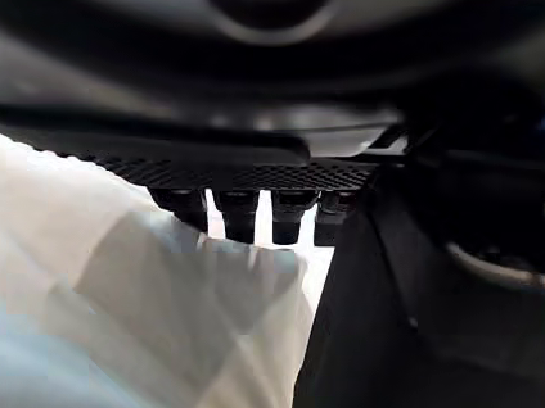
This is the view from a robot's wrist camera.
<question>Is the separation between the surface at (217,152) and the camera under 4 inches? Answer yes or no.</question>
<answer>Yes</answer>
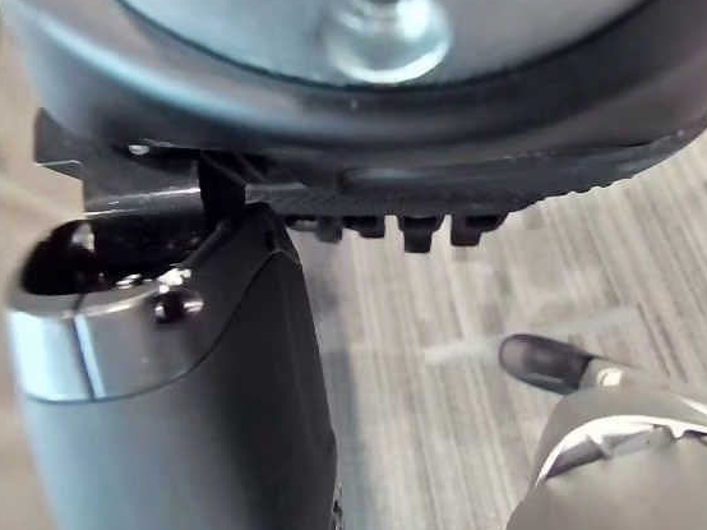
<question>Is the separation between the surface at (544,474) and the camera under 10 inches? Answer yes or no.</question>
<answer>Yes</answer>
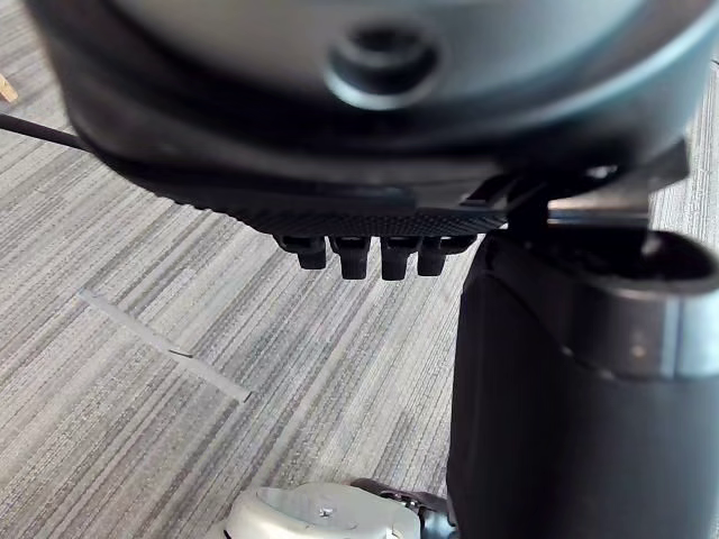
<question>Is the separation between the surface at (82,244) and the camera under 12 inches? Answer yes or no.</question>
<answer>No</answer>
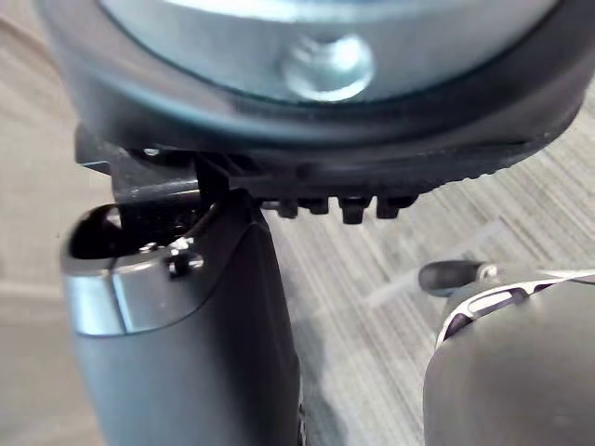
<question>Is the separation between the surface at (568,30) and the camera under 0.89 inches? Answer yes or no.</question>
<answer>No</answer>
